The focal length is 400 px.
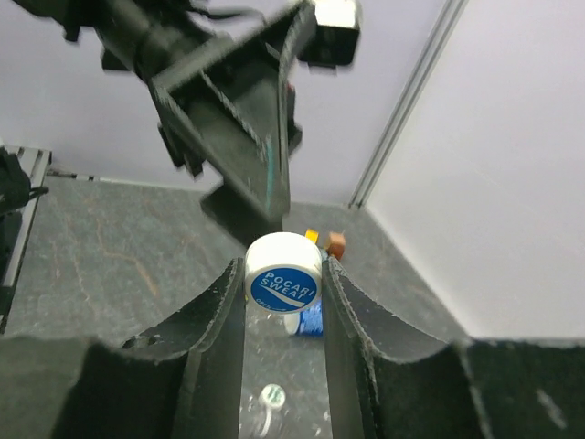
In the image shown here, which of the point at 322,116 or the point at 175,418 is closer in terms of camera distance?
the point at 175,418

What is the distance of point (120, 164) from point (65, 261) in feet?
1.046

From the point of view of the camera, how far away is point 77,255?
558 mm

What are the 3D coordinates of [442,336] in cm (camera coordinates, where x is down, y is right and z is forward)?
(20.3, 26.2, 68.6)

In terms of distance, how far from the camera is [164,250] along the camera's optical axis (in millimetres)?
629

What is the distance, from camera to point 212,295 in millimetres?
104

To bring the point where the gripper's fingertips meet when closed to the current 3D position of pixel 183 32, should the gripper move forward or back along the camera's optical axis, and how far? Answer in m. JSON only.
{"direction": "forward", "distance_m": 0.101}

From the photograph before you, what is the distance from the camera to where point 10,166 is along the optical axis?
0.437 metres

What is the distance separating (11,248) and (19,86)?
0.321 metres

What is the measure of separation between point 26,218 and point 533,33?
88.2 cm

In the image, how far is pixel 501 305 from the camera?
69.6 centimetres

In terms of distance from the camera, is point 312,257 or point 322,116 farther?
point 322,116

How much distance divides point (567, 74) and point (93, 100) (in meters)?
0.809

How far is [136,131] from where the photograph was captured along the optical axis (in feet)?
2.553

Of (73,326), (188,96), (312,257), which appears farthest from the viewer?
(73,326)

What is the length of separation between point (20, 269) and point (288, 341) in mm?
367

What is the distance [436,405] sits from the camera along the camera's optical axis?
0.125 feet

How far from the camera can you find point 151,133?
2.591 feet

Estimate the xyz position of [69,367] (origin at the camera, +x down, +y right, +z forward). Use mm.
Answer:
(12, -19, 33)

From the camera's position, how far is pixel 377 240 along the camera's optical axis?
89.4 cm

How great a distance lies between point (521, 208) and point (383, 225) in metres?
0.343

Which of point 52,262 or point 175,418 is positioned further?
point 52,262

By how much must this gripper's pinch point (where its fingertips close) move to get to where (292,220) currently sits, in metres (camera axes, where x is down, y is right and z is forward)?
(-0.014, 0.004, 0.689)

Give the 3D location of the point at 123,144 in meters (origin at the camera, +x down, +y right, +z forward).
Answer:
(-0.149, -0.337, 0.787)

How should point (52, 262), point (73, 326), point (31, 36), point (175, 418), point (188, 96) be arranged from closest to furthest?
point (175, 418) < point (188, 96) < point (73, 326) < point (52, 262) < point (31, 36)

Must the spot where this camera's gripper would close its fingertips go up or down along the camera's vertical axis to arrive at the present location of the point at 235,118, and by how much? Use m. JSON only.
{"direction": "up", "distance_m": 0.066}

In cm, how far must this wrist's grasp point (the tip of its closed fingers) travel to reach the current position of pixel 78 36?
24.6
